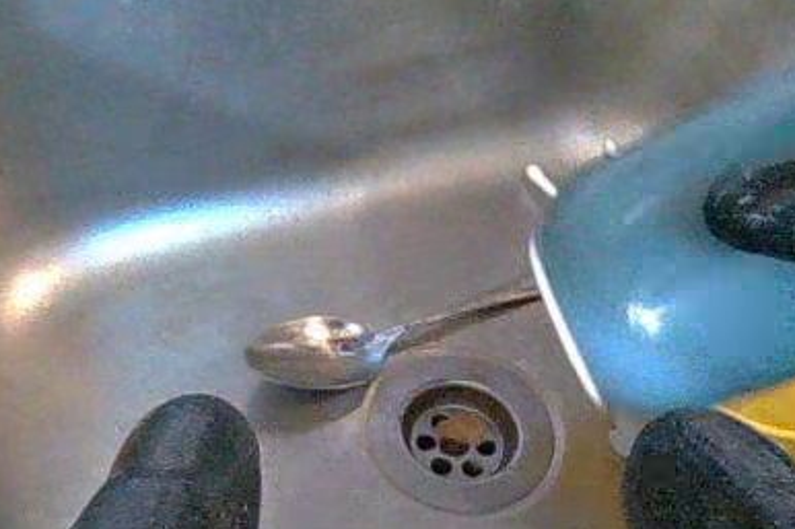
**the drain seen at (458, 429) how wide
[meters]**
roughly 0.081 m

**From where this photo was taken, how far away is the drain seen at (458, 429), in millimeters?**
Maybe 369 mm.

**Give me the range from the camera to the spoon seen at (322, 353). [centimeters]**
Somewhere near 35.9 cm.

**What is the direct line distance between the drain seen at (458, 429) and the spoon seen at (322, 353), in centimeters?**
6.9 cm or so.

